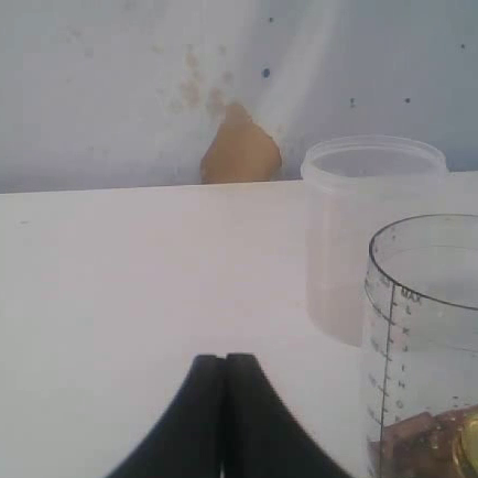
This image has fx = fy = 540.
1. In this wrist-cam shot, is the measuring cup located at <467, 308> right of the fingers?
Yep
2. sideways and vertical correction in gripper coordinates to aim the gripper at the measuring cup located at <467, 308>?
9.1 cm to the right, 2.2 cm down
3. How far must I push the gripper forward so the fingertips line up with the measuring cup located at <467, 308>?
Approximately 7.7 cm
